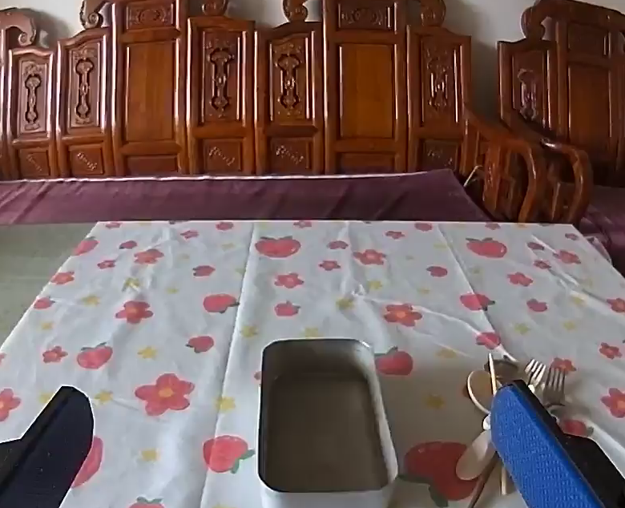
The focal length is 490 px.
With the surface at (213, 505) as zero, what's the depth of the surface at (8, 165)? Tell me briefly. The gap is 114 cm.
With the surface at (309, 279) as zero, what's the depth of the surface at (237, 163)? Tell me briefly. The gap is 79 cm.
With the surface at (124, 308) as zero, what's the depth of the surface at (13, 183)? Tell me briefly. The gap is 83 cm.
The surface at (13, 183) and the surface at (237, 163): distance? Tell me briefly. I'd say 83 cm.
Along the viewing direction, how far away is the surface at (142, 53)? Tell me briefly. Depth: 147 cm.
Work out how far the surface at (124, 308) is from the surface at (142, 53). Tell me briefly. My estimate is 112 cm.
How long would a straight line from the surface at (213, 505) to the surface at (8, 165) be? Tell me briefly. That's roughly 164 cm.
